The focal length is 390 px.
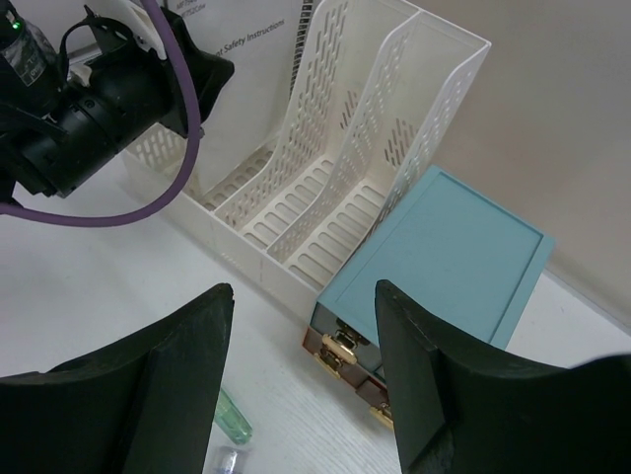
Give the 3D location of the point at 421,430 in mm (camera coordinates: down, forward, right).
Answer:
(42, 85, 23)

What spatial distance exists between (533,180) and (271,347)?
414 millimetres

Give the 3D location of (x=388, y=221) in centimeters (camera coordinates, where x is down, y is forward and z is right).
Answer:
(-1.9, 40.9, 7.5)

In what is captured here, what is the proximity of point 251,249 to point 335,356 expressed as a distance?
0.152m

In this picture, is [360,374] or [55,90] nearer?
[55,90]

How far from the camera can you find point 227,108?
441 mm

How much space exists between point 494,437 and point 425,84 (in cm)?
44.9

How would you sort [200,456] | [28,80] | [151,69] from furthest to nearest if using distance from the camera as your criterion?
[151,69] > [28,80] > [200,456]

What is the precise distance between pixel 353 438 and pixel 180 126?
36.5cm

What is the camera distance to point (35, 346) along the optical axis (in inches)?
17.18

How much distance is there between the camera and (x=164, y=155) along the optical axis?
1.842ft

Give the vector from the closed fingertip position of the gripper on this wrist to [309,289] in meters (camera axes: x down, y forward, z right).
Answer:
(0.035, 0.277, -0.004)

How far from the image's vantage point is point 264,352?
46.7cm

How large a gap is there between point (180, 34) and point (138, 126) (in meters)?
0.074

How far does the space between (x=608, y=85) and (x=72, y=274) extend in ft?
2.150

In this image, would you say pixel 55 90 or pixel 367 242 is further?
pixel 367 242

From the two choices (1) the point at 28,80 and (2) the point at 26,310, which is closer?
(1) the point at 28,80

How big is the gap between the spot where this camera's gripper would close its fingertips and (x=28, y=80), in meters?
0.198

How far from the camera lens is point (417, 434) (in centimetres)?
8.8

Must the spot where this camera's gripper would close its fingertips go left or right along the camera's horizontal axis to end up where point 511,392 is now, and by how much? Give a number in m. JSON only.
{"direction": "right", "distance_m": 0.028}

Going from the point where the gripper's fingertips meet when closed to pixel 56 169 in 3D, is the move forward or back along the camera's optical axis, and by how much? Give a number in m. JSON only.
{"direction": "forward", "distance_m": 0.105}

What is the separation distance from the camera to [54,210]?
0.530 metres

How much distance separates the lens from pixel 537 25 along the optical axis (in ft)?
1.371

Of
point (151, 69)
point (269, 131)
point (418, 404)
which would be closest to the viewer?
point (418, 404)

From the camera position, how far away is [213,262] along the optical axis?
0.522 meters

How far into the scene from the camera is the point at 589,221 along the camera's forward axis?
51.1cm

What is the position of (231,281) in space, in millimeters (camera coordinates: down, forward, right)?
(55, 510, -113)
